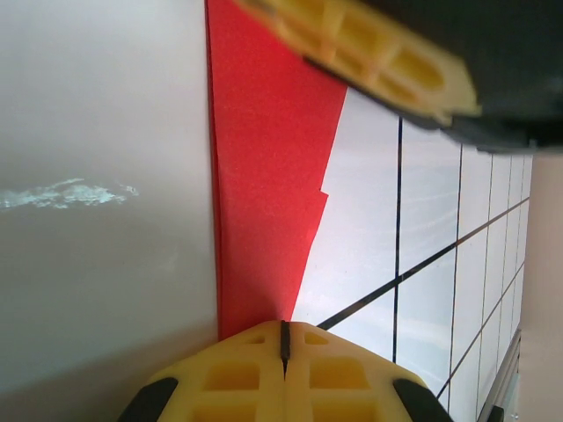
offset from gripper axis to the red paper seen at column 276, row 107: 0.002 metres left and 0.056 metres up.
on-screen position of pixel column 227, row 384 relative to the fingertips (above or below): Below.
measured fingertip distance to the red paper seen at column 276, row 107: 0.062 metres.
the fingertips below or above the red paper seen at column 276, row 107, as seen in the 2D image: Below.
